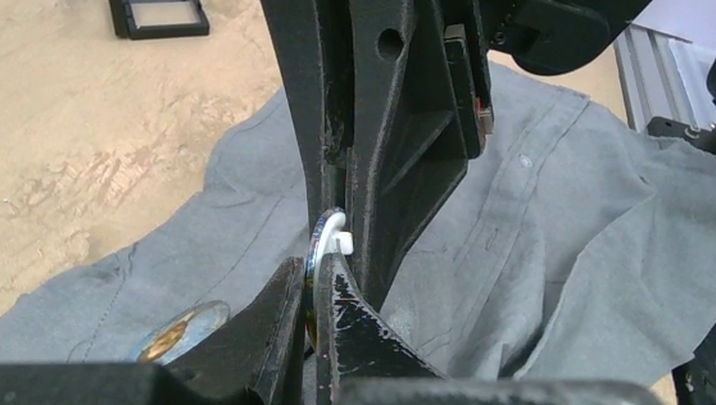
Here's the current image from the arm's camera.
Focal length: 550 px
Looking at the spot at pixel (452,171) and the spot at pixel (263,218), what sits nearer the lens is the spot at pixel (452,171).
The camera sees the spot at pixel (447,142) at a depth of 20 cm.
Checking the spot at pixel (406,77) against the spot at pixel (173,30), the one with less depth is the spot at pixel (406,77).
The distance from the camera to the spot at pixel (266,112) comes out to 42 cm.
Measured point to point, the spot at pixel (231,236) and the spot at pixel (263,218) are 2 cm apart.
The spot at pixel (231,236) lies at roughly 33 cm from the camera.
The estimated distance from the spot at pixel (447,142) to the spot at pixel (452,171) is 1 cm.
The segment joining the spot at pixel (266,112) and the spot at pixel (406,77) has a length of 26 cm.
